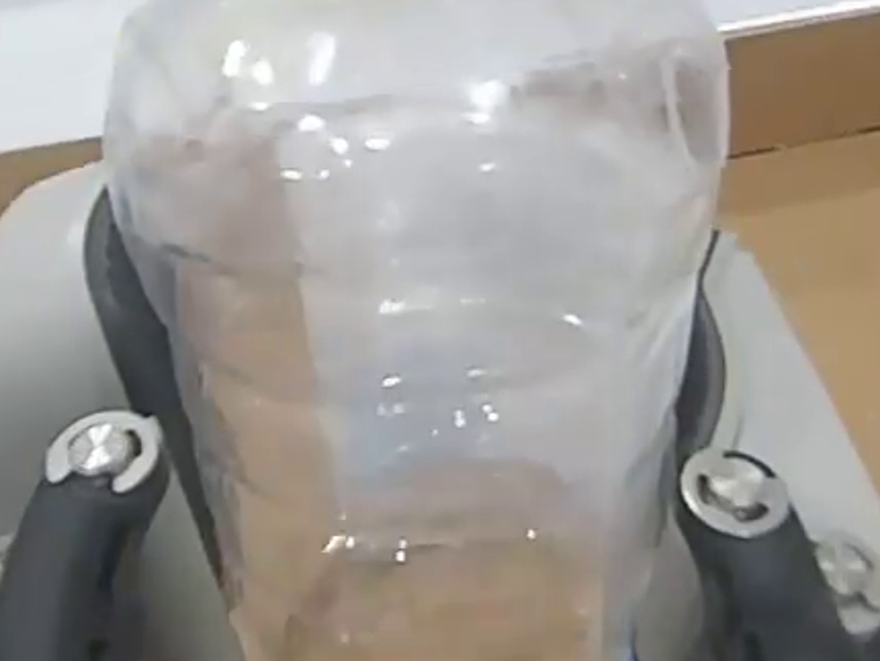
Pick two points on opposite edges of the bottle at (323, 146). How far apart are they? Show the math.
Real size ≈ 6.4 cm
Edge pixels: (107, 117), (717, 200)
Size in pixels = √((717 - 107)² + (200 - 117)²) = 616 px
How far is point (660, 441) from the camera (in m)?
0.11
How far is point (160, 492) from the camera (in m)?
0.09
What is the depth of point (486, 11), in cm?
9.0
